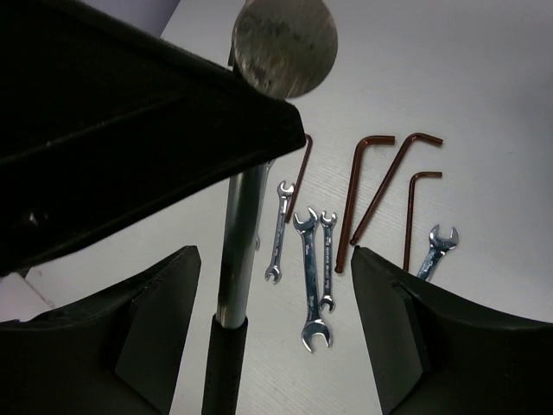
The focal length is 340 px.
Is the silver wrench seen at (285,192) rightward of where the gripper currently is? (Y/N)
Y
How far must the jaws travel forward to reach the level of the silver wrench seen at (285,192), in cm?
23.2
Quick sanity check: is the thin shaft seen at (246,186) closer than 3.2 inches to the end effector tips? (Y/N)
Y
